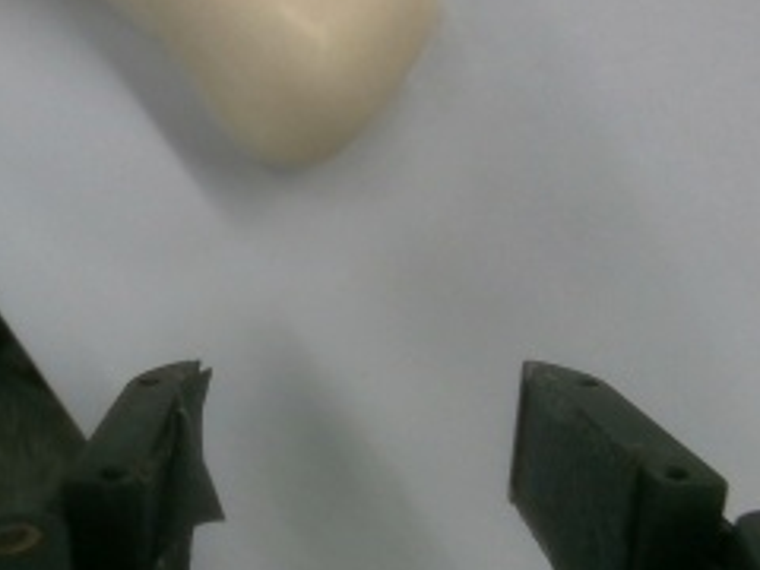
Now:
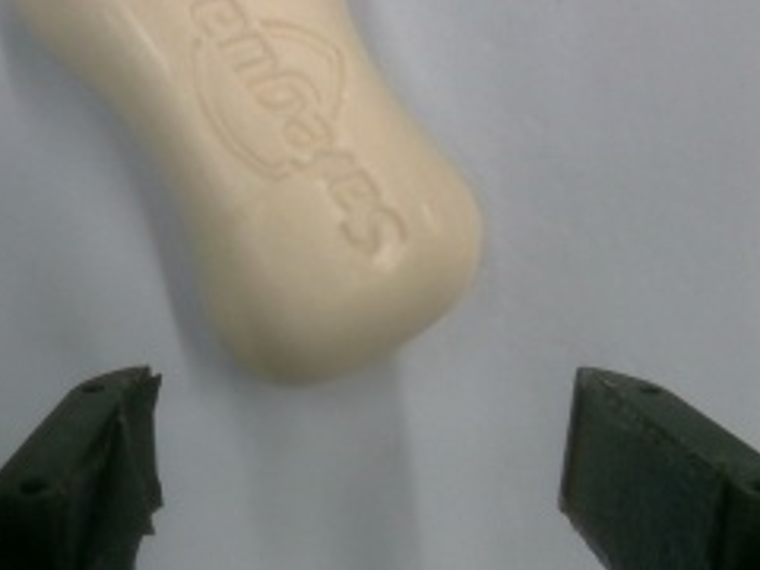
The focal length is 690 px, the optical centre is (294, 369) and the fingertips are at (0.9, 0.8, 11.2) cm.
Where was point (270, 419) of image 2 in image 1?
[283, 226]
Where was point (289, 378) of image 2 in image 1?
[289, 164]
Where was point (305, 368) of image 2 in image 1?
[303, 143]
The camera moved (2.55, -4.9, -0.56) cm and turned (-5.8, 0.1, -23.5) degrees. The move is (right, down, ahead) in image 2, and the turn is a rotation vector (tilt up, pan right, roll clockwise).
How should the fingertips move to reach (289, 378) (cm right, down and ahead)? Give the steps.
In image 1: (289, 164)
Lens distortion: small
Without the rotation = (289, 164) rotated by (5.8, -0.1, 23.5) degrees = (387, 103)
Parallax in y = 103 - 378 = -275 px
Pixels from centre = 103 - 369 = -266 px
Depth = (focal length × move down - pixels from centre × move ahead) / parallax = (690 × (-4.9) - (-266) × (-0.56)) / (-275) = (-3381 - 148.96) / (-275) = -3529.96 / (-275) = 12.8 cm
Right of the camera = (x - centre x) × depth / focal length = (289 - 294) × 12.8 / 690 = -0.1 cm
Down from the camera = (y - centre y) × depth / focal length = (378 - 369) × 12.8 / 690 = 0.2 cm
Offset = (right, down, depth) - fingertips = (-0.1, 0.2, 12.8) - (0.9, 0.8, 11.2) = (-1.0, -0.6, 1.6) cm
Between the fingers? no
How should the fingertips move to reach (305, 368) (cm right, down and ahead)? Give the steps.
In image 1: (303, 143)
Lens distortion: small
Without the rotation = (303, 143) rotated by (5.8, -0.1, 23.5) degrees = (409, 88)
Parallax in y = 88 - 368 = -280 px
Pixels from centre = 88 - 369 = -281 px
Depth = (focal length × move down - pixels from centre × move ahead) / parallax = (690 × (-4.9) - (-281) × (-0.56)) / (-280) = (-3381 - 157.36) / (-280) = -3538.36 / (-280) = 12.6 cm
Right of the camera = (x - centre x) × depth / focal length = (305 - 294) × 12.6 / 690 = 0.2 cm
Down from the camera = (y - centre y) × depth / focal length = (368 - 369) × 12.6 / 690 = 0.0 cm
Offset = (right, down, depth) - fingertips = (0.2, 0.0, 12.6) - (0.9, 0.8, 11.2) = (-0.7, -0.8, 1.4) cm
Between the fingers? no
